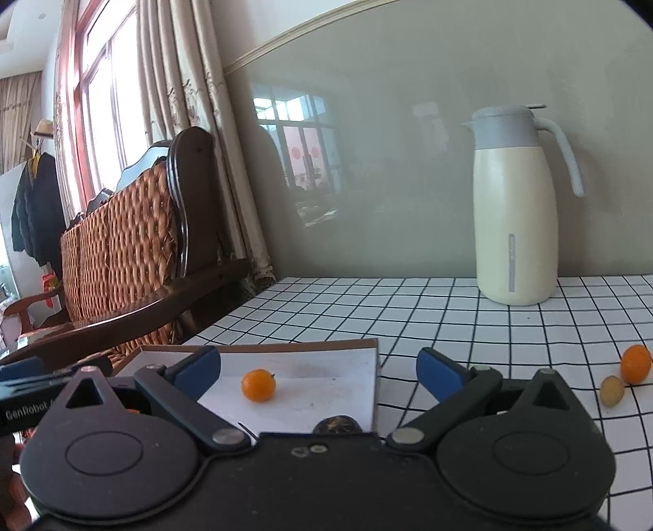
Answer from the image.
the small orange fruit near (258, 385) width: 4 centimeters
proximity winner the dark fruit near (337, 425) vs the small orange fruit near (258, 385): The dark fruit
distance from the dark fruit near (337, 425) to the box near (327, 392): 8 centimeters
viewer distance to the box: 30 centimeters
